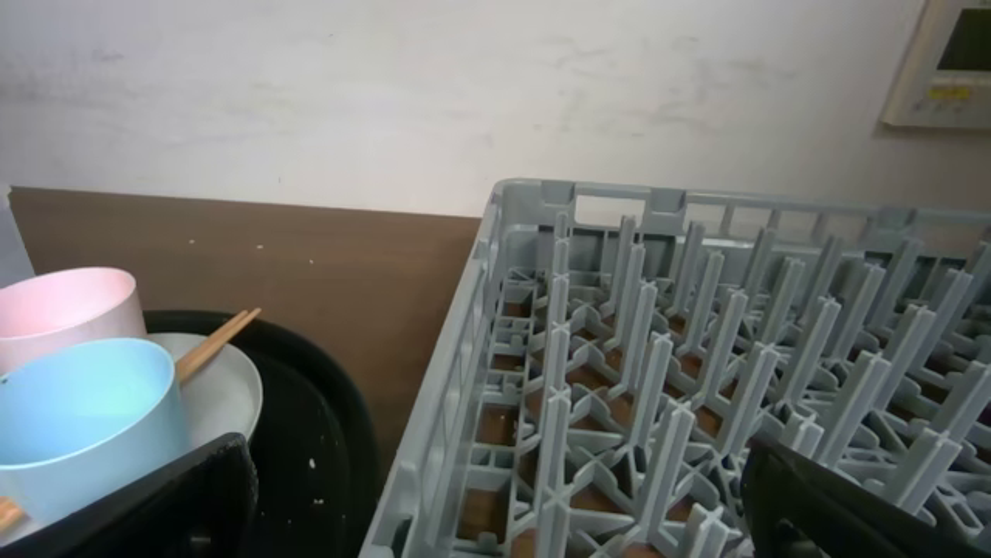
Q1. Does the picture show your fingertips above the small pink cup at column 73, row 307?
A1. no

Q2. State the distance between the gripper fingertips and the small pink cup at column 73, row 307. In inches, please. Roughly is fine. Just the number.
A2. 13

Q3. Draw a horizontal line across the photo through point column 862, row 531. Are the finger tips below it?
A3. no

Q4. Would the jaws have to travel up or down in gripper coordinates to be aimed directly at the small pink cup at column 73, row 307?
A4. down

